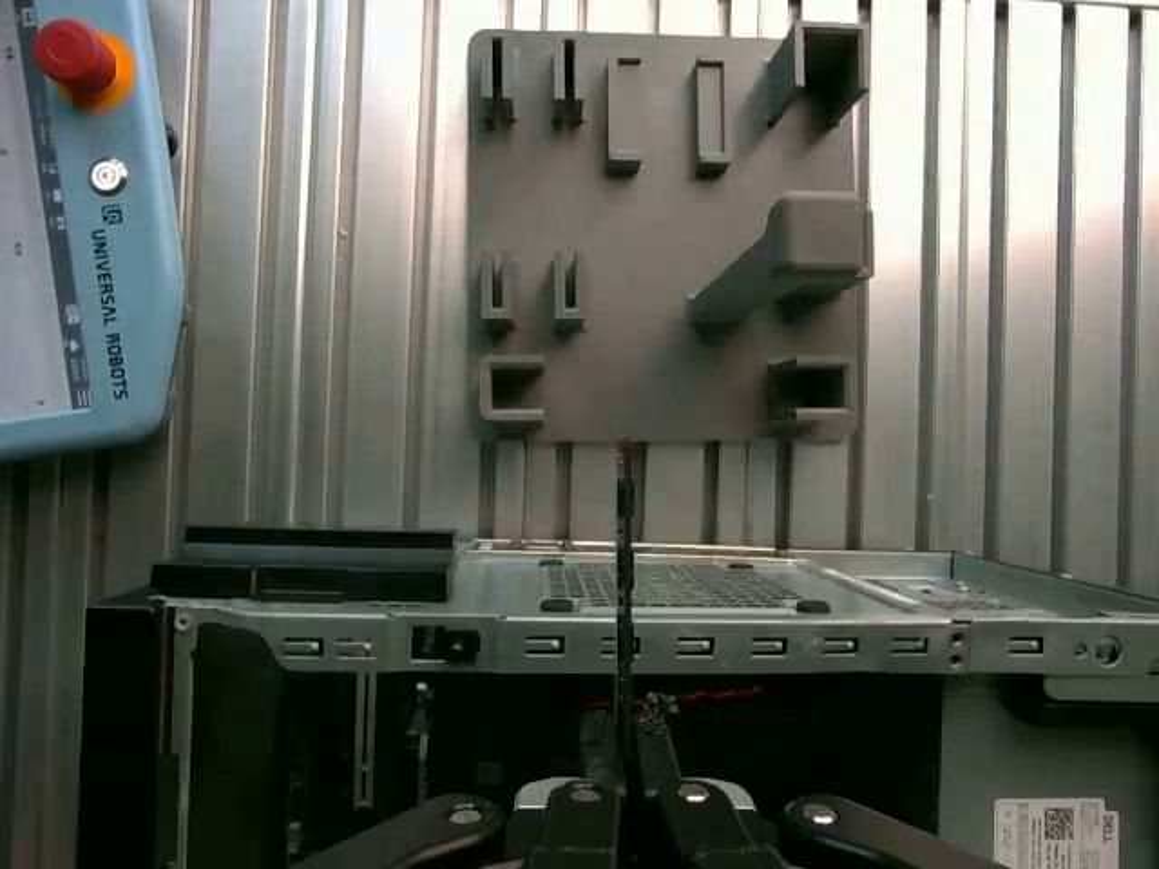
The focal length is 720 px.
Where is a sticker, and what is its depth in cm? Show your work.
Position in the image: (1054, 835)
Edges: (993, 833), (1118, 833)
Apparent span = 1118 − 993 = 125 px
True span ≈ 4.2 cm
Depth = focal length × true span / apparent span = 720 × 4.2 / 125 = 24.2 cm
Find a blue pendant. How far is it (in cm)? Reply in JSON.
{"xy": [82, 254], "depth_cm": 32.5}
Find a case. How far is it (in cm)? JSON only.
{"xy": [725, 641], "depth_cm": 21.0}
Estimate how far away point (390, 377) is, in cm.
37.2
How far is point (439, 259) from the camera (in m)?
0.373
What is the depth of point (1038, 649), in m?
0.218
